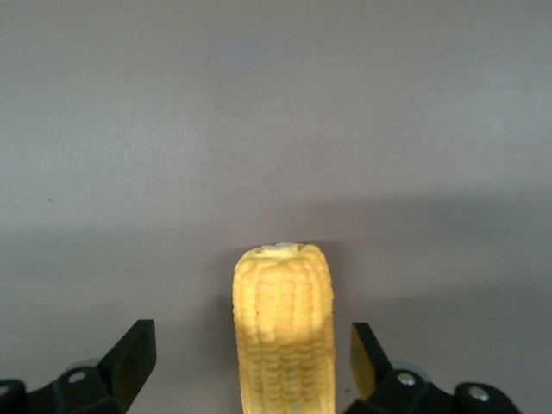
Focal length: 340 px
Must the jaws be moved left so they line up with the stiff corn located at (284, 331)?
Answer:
no
